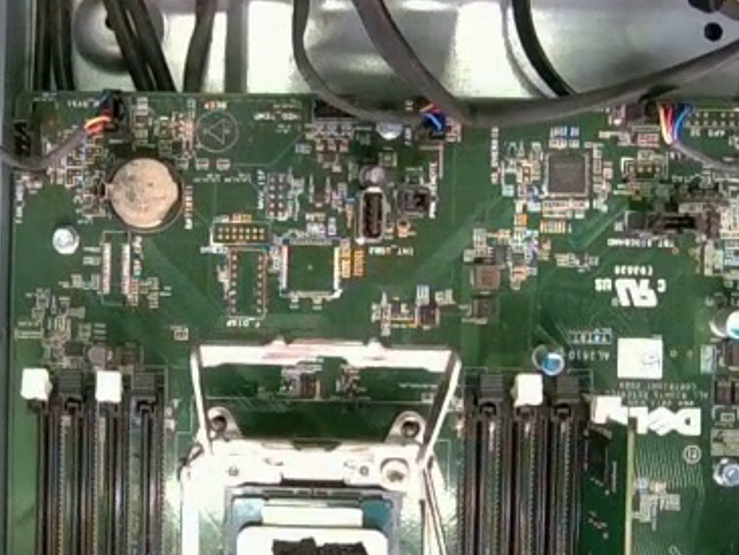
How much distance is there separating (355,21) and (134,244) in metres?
0.097

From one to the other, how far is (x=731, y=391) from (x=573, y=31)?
0.383ft

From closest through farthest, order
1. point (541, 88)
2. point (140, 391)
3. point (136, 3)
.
point (140, 391) < point (136, 3) < point (541, 88)

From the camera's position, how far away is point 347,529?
9.03 inches

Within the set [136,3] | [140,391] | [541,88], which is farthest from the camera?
[541,88]

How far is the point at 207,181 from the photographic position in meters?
0.231

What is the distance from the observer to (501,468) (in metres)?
0.239

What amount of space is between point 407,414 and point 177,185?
94 millimetres

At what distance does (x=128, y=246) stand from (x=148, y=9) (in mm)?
77

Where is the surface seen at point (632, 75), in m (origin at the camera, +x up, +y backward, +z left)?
(0.062, -0.257, -0.080)

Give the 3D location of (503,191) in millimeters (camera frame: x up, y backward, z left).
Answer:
(25, -240, -38)

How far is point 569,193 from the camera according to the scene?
242 millimetres

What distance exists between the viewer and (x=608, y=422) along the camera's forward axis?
0.224 meters

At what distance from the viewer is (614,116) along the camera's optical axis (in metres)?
0.243

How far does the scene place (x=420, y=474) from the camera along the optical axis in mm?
235

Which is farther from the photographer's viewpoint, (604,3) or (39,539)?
(604,3)

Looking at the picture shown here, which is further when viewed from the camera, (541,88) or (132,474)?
(541,88)

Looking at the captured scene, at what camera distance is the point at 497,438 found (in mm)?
238

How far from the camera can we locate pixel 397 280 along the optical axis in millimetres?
237

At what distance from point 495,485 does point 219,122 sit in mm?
132

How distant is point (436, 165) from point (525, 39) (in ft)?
0.151

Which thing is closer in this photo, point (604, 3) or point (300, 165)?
point (300, 165)

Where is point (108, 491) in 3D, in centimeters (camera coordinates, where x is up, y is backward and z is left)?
(-6.3, -22.7, 7.6)
